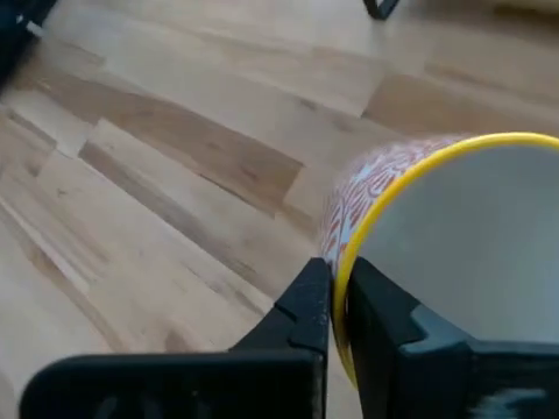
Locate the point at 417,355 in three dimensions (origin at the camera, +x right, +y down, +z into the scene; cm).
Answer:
(2.1, 2.2, 5.5)

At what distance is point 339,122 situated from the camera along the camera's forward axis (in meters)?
0.256

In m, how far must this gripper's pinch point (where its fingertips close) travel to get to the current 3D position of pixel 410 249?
0.032

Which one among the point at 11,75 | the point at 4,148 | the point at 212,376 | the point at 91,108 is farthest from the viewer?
the point at 11,75

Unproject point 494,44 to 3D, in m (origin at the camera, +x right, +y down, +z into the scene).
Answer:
(0.132, -0.101, 0.223)

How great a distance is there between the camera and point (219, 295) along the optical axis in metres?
0.257

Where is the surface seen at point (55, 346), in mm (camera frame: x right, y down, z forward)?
(-179, 110, 311)

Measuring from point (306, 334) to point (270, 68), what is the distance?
0.272 meters

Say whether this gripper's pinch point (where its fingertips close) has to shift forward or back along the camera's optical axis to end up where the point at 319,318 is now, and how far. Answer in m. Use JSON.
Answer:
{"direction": "back", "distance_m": 0.039}

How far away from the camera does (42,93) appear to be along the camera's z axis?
1.453 feet

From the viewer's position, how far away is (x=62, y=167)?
38.1cm

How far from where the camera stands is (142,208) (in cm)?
31.4

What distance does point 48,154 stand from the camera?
0.400m

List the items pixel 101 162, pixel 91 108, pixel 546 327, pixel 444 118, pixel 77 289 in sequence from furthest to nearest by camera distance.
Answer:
pixel 91 108 → pixel 101 162 → pixel 77 289 → pixel 444 118 → pixel 546 327

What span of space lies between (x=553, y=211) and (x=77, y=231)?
351 millimetres

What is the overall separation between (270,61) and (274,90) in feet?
0.096

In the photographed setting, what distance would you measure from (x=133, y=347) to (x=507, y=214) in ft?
0.846

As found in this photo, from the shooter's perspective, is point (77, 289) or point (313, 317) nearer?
point (313, 317)

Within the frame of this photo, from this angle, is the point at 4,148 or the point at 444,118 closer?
the point at 444,118

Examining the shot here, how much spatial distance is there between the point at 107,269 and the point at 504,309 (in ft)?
0.938

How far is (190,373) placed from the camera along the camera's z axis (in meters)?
0.035

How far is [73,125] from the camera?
396 millimetres

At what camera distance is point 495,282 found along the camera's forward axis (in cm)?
12.1

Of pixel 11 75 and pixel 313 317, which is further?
pixel 11 75

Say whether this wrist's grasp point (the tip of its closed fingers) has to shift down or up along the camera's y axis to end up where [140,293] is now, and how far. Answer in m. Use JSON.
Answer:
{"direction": "down", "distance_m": 0.045}

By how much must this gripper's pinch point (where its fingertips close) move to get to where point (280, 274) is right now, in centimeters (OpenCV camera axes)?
(-1.6, 2.3, 13.3)

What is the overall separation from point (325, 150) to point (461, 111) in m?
0.087
